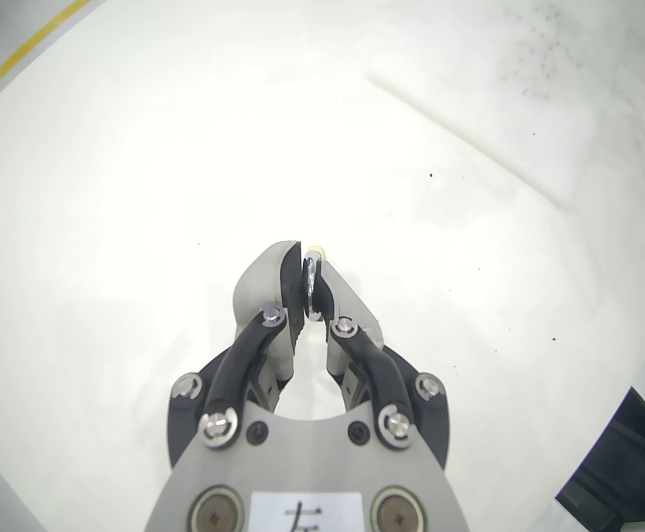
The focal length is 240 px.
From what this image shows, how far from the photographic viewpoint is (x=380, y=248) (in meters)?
0.180

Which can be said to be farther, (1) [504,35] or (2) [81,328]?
(1) [504,35]

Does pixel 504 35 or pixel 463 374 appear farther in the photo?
pixel 504 35

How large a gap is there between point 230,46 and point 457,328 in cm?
29.0

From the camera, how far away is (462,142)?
0.189 metres

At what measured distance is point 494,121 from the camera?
0.623 ft

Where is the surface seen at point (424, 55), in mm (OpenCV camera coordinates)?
(94, -179, 194)

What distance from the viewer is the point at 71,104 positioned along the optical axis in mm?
181

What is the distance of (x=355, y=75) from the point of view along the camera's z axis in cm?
19.0

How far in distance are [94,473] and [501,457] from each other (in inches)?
12.18

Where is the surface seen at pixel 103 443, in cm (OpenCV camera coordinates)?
(-15.5, 13.1, 16.2)

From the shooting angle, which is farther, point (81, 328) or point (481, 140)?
point (481, 140)

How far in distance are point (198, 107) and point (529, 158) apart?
10.76 inches

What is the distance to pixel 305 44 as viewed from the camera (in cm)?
19.1

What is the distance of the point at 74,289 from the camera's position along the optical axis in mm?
170

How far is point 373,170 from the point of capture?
185mm

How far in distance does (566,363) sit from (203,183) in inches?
12.63

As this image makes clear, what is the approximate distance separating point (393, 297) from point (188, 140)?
0.649 ft

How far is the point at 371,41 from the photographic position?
0.194m

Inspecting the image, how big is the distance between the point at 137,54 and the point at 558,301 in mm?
404

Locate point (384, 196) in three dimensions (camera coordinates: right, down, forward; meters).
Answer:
(0.054, -0.053, 0.183)
